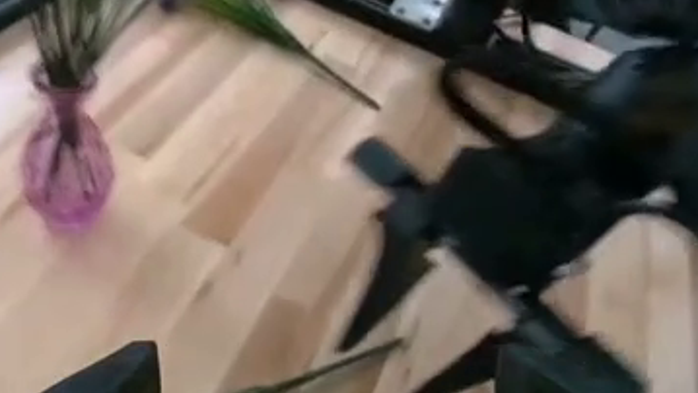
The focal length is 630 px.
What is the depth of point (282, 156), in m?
0.525
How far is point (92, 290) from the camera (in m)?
0.402
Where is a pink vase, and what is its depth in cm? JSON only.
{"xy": [69, 162], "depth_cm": 38.6}
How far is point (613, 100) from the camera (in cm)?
27.2
